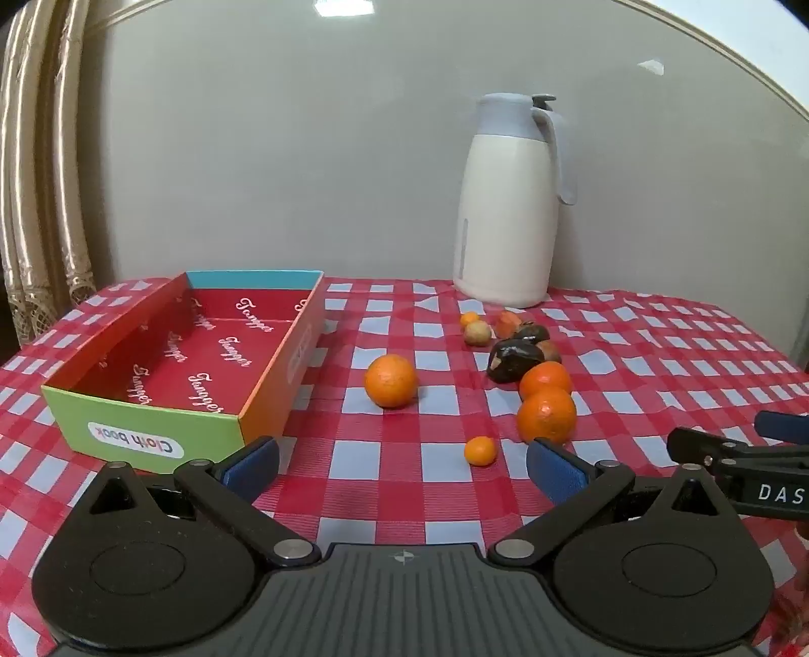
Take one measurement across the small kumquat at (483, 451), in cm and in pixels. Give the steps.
Real size ≈ 2.1 cm
Opposite edges: (463, 451), (496, 451)
Apparent size = 496 − 463 = 33 px
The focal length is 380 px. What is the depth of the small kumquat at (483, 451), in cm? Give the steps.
Depth = focal length × real size / apparent size = 380 × 2.1 / 33 = 24.2 cm
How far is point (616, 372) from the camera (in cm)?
32.9
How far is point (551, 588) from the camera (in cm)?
4.8
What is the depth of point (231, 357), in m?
0.33
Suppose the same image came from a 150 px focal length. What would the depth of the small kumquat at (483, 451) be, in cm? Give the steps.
Depth = focal length × real size / apparent size = 150 × 2.1 / 33 = 9.5 cm
